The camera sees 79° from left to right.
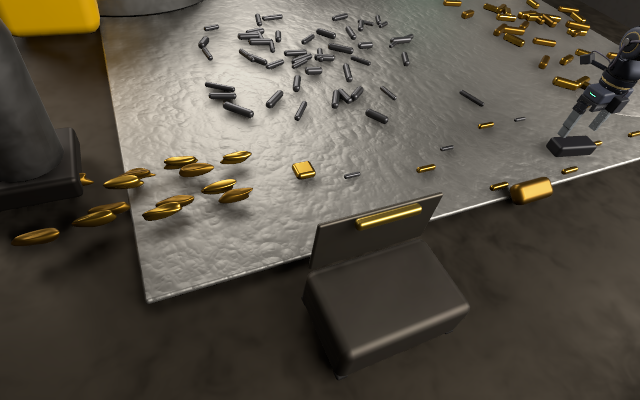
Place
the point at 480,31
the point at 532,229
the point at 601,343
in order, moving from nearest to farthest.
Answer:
the point at 601,343, the point at 532,229, the point at 480,31

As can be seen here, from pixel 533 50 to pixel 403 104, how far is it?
28.83 inches

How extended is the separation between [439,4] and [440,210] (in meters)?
1.191

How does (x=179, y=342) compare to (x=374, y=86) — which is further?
(x=374, y=86)

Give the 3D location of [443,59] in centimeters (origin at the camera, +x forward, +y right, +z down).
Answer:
(130.9, 41.3, -46.9)

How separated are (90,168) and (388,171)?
632 millimetres

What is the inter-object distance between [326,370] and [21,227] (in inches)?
22.83

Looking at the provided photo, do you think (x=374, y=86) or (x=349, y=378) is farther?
(x=374, y=86)

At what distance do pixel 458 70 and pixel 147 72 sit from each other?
36.93 inches

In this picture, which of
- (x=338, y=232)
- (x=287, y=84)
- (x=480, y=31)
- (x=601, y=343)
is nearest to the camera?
(x=338, y=232)

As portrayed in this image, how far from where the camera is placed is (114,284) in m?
0.640

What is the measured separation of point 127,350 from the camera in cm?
57.5

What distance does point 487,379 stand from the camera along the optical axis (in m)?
0.620

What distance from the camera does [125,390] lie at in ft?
1.771

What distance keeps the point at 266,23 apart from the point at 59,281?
1.017 m

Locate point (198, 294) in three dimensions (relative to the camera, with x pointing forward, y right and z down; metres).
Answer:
(0.648, -0.201, 0.156)

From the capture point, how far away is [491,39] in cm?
147.4

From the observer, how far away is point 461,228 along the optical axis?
828 millimetres

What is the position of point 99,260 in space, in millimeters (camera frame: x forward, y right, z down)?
(665, -374, 103)

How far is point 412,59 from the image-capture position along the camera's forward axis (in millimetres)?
1279

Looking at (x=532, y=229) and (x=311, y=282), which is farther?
(x=532, y=229)

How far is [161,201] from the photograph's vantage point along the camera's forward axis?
2.334 feet

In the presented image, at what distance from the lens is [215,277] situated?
658 millimetres
